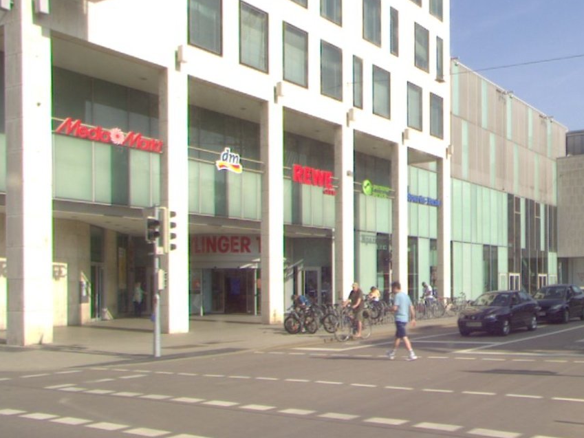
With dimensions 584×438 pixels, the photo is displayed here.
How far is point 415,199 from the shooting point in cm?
3879

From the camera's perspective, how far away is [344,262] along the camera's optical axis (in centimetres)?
3318

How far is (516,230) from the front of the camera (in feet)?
225

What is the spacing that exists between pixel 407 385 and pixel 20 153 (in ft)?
50.8

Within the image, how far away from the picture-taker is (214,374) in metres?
13.4

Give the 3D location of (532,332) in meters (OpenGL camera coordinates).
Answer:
(8.36, -3.78, -22.42)

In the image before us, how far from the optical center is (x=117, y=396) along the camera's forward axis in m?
10.9

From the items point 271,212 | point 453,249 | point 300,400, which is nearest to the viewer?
point 300,400

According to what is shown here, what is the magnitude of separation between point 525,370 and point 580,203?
5776 centimetres

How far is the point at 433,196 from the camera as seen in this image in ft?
153

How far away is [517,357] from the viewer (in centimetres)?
1449

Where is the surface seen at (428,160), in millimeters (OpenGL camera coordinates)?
(8501, 3548, -41777)

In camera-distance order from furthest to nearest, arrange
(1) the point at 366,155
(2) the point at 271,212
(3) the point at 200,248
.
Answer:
(1) the point at 366,155, (3) the point at 200,248, (2) the point at 271,212

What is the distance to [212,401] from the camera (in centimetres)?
997

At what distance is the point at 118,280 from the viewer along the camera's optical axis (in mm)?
35839

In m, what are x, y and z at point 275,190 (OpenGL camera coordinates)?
(-0.58, 1.13, -29.82)

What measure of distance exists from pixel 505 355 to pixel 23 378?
999 centimetres

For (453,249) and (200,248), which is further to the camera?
(453,249)

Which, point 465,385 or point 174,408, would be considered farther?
point 465,385

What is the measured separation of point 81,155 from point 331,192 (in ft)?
36.3

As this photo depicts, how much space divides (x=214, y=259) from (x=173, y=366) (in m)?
21.0

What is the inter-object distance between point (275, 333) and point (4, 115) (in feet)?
37.2

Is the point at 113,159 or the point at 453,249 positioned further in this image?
the point at 453,249
